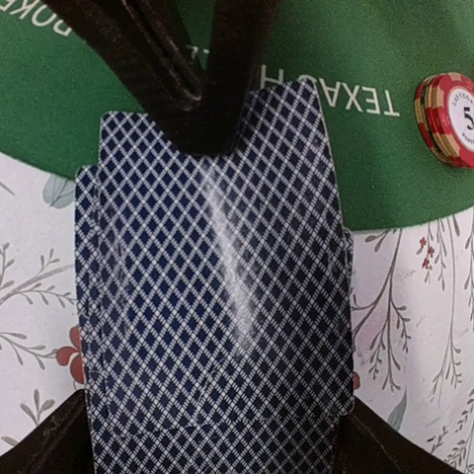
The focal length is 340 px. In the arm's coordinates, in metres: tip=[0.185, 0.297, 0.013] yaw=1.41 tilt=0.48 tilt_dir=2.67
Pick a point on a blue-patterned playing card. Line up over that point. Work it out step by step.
Blue-patterned playing card: pixel (213, 259)
Spot straight below the gripper: (209, 407)
Offset right in the picture ≈ 0.000 m
Offset up in the picture ≈ 0.046 m
Picture right, in the arm's axes = (cos(yaw), sin(yaw)) = (cos(1.41), sin(1.41)) = (0.160, 0.987)
Picture up, in the arm's axes = (-sin(yaw), cos(yaw)) = (-0.987, 0.160)
Move = offset right × picture right + offset up × picture up = 0.000 × (0.160, 0.987) + 0.046 × (-0.987, 0.160) = (-0.045, 0.007) m
Target = tip + move = (0.185, 0.297) + (-0.045, 0.007) = (0.140, 0.304) m
Length of the move = √((-0.045)² + 0.007²) = 0.046 m
Lined up before the move (within 0.02 m)? 0.046 ≥ 0.02, so no
